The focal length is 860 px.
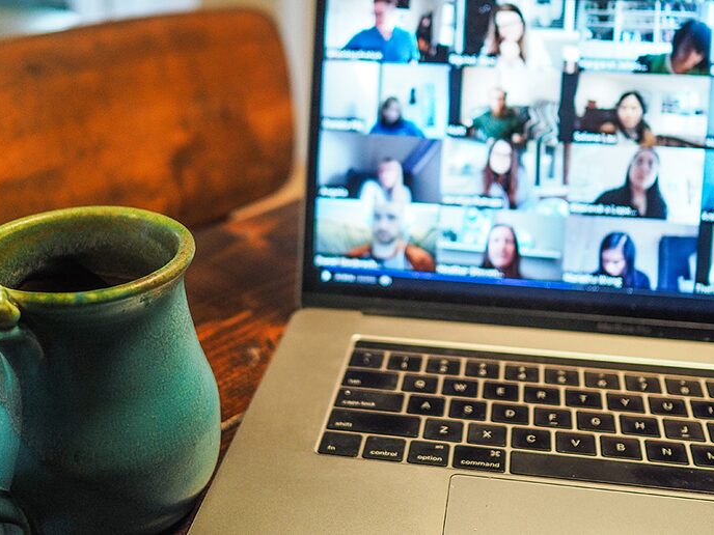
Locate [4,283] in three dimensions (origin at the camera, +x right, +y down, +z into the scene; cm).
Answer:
(-16, 1, 39)

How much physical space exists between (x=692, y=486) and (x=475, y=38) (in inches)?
12.2

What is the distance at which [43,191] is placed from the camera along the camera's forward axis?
0.94 metres

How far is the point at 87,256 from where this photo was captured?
43 centimetres

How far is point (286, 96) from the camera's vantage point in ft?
3.92

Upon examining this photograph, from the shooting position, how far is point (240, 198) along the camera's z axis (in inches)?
45.5

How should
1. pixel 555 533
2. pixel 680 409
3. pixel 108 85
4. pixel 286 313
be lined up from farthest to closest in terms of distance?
1. pixel 108 85
2. pixel 286 313
3. pixel 680 409
4. pixel 555 533

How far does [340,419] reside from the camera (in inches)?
19.6

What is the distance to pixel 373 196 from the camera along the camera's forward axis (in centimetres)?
60

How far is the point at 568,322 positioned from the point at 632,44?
189mm

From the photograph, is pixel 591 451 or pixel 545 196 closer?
pixel 591 451

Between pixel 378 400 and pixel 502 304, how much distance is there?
0.13m

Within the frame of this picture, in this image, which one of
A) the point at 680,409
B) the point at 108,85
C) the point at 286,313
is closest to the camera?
the point at 680,409

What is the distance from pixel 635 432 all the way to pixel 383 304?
20 cm

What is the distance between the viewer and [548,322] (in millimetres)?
590

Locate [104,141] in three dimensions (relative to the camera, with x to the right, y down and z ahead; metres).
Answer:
(-0.30, -0.15, 1.00)

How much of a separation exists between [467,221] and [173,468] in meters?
0.28

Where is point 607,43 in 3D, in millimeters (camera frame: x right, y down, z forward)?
(164, -147, 566)

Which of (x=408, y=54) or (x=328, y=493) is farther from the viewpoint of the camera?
(x=408, y=54)

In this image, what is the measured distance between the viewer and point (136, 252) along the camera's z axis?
426 mm

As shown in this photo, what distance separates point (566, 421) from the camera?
0.49 meters

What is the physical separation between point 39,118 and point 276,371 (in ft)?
1.76

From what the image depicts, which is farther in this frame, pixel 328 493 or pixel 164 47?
pixel 164 47
